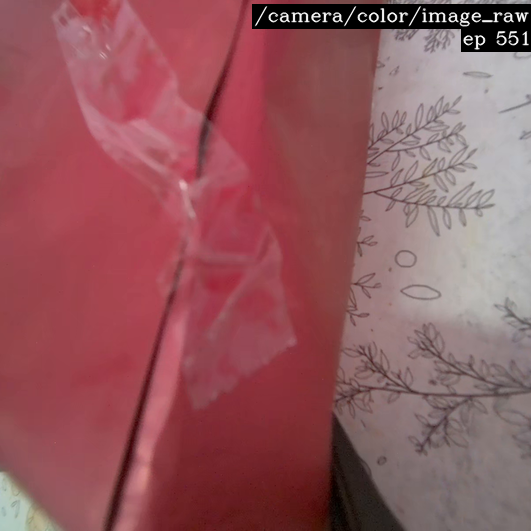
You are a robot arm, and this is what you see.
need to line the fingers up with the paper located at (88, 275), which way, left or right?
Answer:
left
